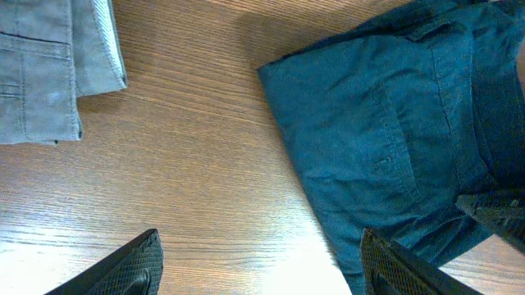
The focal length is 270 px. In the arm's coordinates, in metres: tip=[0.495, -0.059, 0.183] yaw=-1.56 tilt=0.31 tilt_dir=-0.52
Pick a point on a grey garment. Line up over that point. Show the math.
Grey garment: at (61, 57)
Where the gripper would land: (233, 145)
Offset right in the image ≈ -0.132 m
Offset up in the image ≈ 0.079 m
Image right, in the arm's axes = (cos(yaw), sin(yaw)) = (cos(-1.56), sin(-1.56)) = (0.011, -1.000)
Image up, in the arm's axes = (-sin(yaw), cos(yaw)) = (1.000, 0.011)
Move = offset right × image right + offset up × image up = -0.132 × (0.011, -1.000) + 0.079 × (1.000, 0.011) = (0.078, 0.133) m
New position = tip + move = (0.495, -0.059) + (0.078, 0.133) = (0.573, 0.074) m
Length of the move = √(0.078² + 0.133²) = 0.154 m
Lined up before the move (within 0.02 m)? 0.154 ≥ 0.02, so no
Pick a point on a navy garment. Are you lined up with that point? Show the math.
Navy garment: at (394, 97)
Where the gripper would land: (233, 145)
Offset right in the image ≈ 0.177 m
Offset up in the image ≈ 0.051 m
Image right, in the arm's axes = (cos(yaw), sin(yaw)) = (cos(-1.56), sin(-1.56)) = (0.011, -1.000)
Image up, in the arm's axes = (-sin(yaw), cos(yaw)) = (1.000, 0.011)
Move = offset right × image right + offset up × image up = 0.177 × (0.011, -1.000) + 0.051 × (1.000, 0.011) = (0.053, -0.176) m
New position = tip + move = (0.495, -0.059) + (0.053, -0.176) = (0.548, -0.235) m
Length of the move = √(0.053² + (-0.176)²) = 0.184 m
Lined up (within 0.02 m)? 0.184 ≥ 0.02, so no
